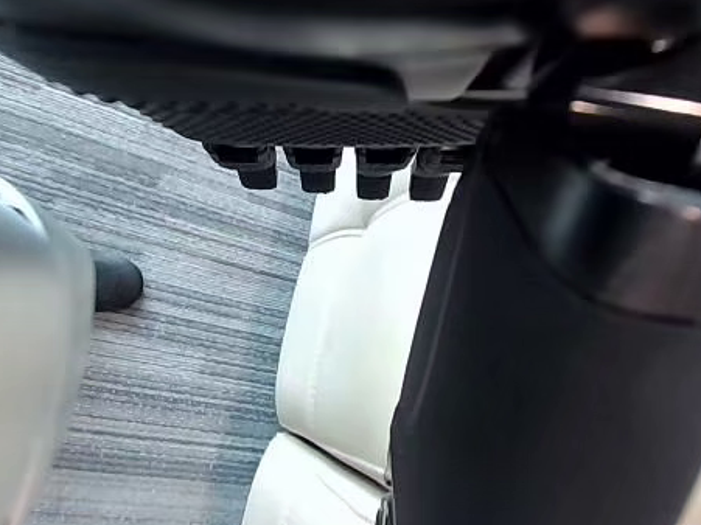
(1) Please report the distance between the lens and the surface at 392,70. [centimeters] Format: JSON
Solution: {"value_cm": 5}
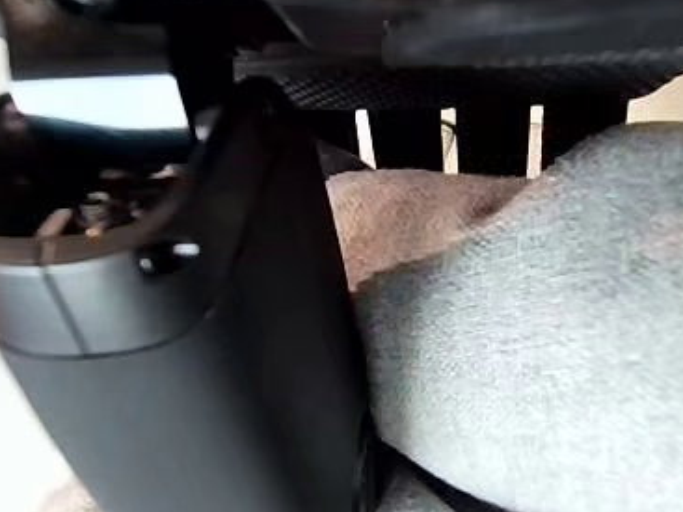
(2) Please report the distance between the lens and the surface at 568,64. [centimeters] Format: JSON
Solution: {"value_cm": 7}
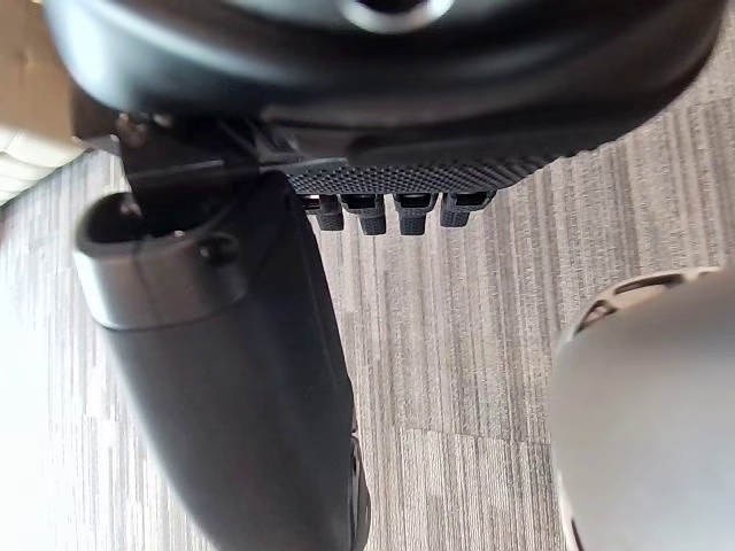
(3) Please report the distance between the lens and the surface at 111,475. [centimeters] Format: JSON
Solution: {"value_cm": 107}
